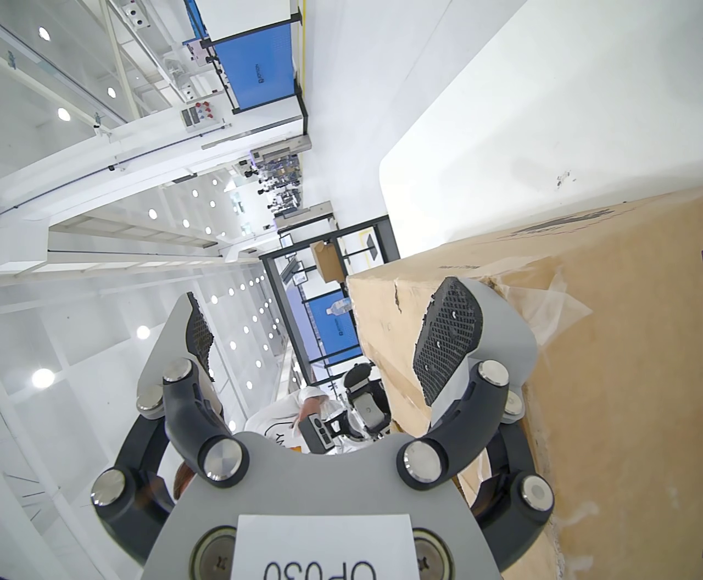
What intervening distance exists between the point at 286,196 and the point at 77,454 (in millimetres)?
5353

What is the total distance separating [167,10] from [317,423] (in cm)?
537.9

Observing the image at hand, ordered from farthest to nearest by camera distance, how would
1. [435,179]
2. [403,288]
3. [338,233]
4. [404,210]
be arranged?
1. [338,233]
2. [404,210]
3. [435,179]
4. [403,288]

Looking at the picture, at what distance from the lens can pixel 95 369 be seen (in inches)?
141.21

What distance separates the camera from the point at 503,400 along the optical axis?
0.069 meters

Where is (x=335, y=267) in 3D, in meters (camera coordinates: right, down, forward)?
(-0.012, -0.066, 1.392)

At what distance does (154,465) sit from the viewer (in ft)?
0.231

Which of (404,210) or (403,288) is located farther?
(404,210)

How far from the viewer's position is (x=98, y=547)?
286.7 cm

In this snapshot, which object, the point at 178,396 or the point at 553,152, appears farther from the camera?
the point at 553,152

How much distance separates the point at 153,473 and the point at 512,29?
12.62 inches

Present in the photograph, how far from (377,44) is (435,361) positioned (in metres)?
2.051

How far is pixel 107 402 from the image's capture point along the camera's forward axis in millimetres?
3664

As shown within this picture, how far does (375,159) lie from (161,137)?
2.986m

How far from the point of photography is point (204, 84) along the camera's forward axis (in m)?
4.346

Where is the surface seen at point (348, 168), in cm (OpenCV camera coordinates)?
(12.8, -131.5, 308.1)

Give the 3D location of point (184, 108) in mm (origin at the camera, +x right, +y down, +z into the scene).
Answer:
(-2065, -2329, 3440)

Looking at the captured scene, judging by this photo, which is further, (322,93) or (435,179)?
(322,93)

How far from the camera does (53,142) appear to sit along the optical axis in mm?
3033

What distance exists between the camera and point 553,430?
83mm

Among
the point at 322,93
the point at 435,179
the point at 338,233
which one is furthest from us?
the point at 322,93

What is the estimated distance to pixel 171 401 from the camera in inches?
2.85

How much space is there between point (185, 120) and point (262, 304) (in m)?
4.225
